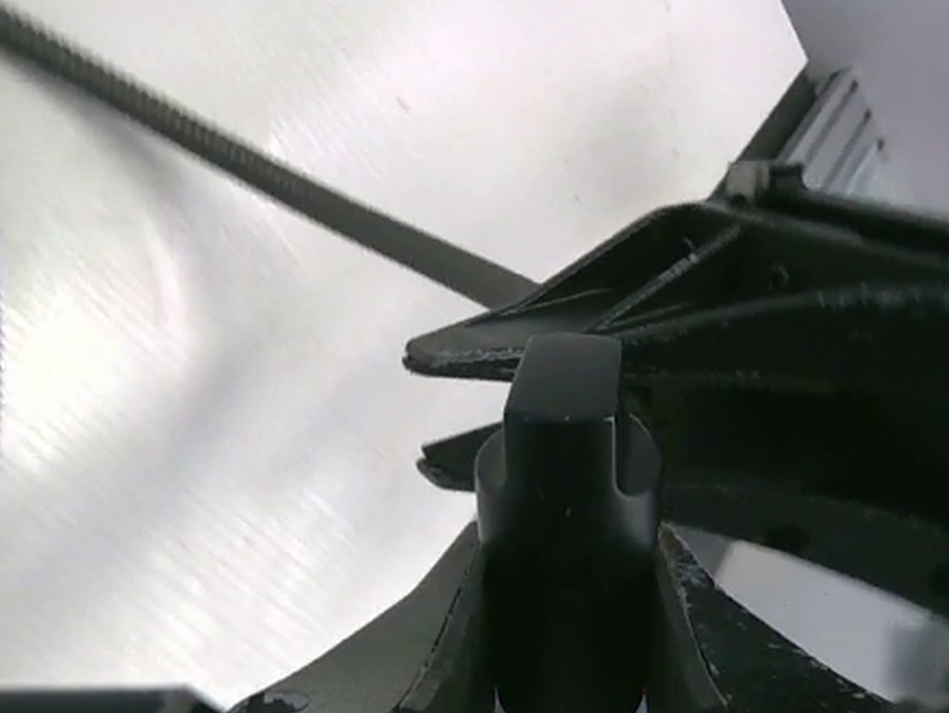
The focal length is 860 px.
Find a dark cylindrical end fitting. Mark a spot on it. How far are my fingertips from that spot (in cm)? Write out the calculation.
Where the fingertips would meet: pixel (573, 542), depth ≈ 14.9 cm
Dark cylindrical end fitting: pixel (570, 464), depth ≈ 9.5 cm
Ahead = object depth - fingertip depth = 9.5 - 14.9 = -5.4 cm
Right of the fingertips ≈ 0.0 cm
Down from the fingertips ≈ -1.5 cm
Total distance = sqrt(ahead^2 + right^2 + down^2) = sqrt((-5.4)^2 + 0.0^2 + (-1.5)^2) = 5.6 cm
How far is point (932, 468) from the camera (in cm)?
17.4
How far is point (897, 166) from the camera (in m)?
0.755
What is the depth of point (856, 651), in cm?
66.5
